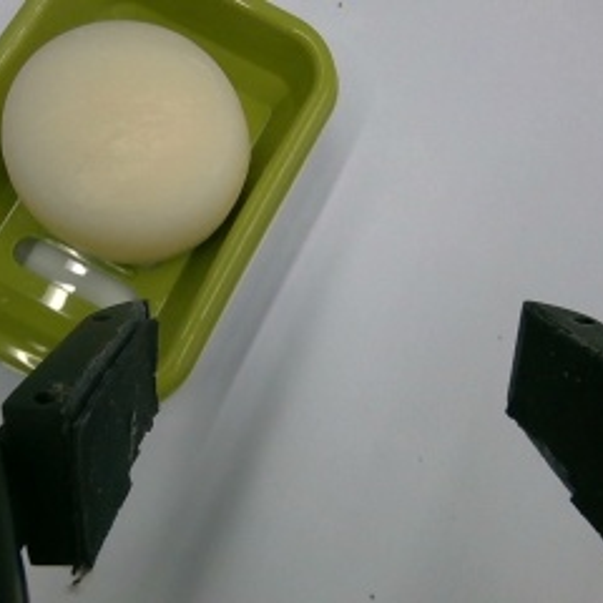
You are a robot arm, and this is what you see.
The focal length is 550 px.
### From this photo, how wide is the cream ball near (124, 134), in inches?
2.5 in

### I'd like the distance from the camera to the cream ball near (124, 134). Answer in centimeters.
14.1 cm

